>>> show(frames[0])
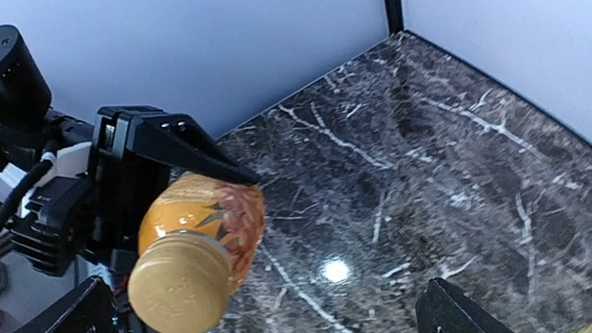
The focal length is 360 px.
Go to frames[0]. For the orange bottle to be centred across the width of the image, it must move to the right.
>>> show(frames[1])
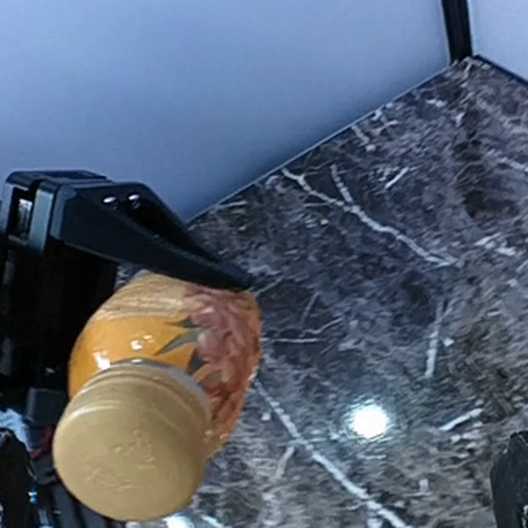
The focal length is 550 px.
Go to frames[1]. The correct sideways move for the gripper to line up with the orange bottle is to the left.
